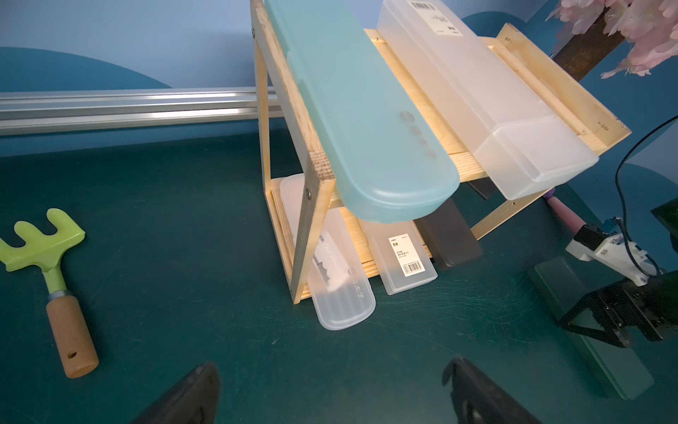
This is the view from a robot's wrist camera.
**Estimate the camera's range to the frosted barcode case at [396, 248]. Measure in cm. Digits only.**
31.7

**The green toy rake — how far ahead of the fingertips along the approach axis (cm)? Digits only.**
9.3

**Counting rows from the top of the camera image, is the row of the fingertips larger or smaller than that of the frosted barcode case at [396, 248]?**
larger

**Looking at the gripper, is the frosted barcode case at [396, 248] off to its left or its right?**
right

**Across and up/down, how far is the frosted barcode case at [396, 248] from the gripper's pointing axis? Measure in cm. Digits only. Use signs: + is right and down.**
(8.2, 8.1)

